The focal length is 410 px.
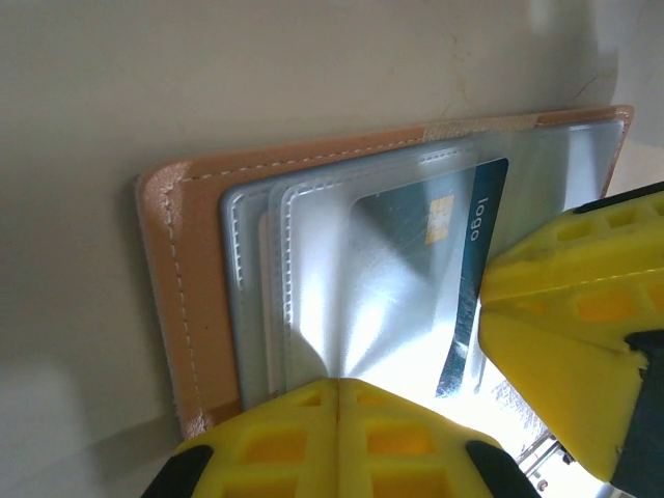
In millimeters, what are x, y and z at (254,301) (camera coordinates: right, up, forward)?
(-14, -10, 74)

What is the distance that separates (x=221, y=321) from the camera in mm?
72

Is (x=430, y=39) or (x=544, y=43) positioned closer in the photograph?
(x=430, y=39)

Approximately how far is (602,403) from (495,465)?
3.4 centimetres

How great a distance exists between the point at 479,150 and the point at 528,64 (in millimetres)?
28

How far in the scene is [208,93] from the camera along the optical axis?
0.200ft

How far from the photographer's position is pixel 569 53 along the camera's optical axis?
11.1 cm

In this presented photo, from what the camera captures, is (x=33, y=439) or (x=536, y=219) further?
(x=536, y=219)

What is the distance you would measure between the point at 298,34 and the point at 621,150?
0.149 metres

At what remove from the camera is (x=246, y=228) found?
0.067m

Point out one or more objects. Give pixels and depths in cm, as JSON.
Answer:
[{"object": "tan-pink card holder", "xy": [197, 301], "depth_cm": 6.8}, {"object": "dark blue credit card", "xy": [482, 223], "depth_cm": 10.9}]

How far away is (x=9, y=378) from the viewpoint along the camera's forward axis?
0.061 metres

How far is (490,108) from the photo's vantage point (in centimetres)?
10.1

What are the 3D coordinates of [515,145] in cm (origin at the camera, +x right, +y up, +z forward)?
(4.7, 2.7, 10.5)

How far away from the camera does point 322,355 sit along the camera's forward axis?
0.089 meters

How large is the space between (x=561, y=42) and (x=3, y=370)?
0.139 meters

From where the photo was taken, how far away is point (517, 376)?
0.314 feet

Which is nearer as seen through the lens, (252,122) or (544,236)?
(252,122)
